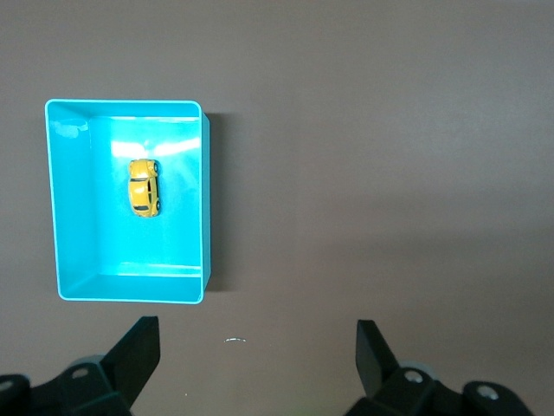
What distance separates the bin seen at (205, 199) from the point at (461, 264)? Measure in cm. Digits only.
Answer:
49.3
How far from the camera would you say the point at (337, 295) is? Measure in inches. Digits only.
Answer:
25.5
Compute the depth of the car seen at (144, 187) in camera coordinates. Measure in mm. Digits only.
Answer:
586
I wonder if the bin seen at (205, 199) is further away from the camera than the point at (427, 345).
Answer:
No
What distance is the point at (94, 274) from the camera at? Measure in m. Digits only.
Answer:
0.633
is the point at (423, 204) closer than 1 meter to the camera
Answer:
Yes
